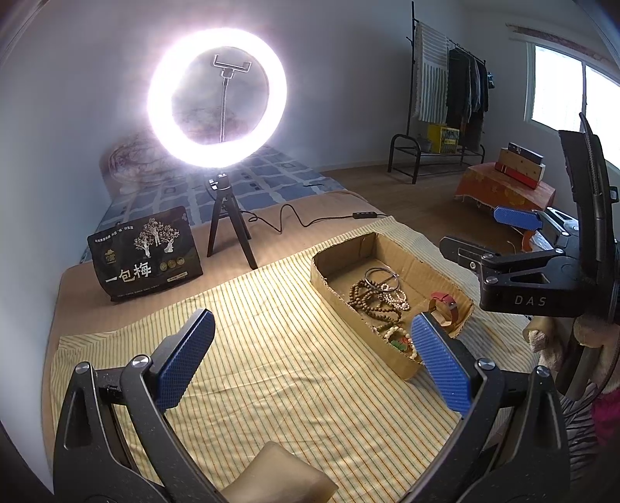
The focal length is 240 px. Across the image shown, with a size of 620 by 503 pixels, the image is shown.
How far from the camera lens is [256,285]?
445 mm

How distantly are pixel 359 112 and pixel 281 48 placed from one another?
0.888 metres

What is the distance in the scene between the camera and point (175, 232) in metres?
0.419

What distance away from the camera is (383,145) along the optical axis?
6.991 feet

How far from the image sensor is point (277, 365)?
0.309 meters

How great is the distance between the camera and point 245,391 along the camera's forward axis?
27.2cm

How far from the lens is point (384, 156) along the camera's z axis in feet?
7.271

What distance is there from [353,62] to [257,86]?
176.3 centimetres

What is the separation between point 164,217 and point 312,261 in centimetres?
29.9

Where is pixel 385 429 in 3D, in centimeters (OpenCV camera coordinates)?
(9.6, 23.7, 22.5)

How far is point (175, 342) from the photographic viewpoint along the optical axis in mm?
77

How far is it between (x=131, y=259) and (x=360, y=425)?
0.482m

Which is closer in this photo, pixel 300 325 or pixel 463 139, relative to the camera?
pixel 300 325

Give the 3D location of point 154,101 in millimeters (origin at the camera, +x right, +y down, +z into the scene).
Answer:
(-231, -212, 250)

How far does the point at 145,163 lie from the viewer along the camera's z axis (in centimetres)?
90.1

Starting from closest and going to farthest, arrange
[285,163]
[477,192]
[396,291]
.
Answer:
1. [396,291]
2. [285,163]
3. [477,192]

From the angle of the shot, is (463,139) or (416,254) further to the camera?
(463,139)

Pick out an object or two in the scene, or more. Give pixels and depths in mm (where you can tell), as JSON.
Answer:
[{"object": "cardboard tray", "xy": [399, 364], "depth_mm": 273}, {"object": "black snack bag", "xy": [145, 254], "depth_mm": 390}, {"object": "white bead strand", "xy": [397, 298]}, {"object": "striped cloth", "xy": [271, 348], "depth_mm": 333}, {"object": "lit ring light", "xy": [217, 101]}, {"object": "red-strapped watch", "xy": [446, 304], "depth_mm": 321}]
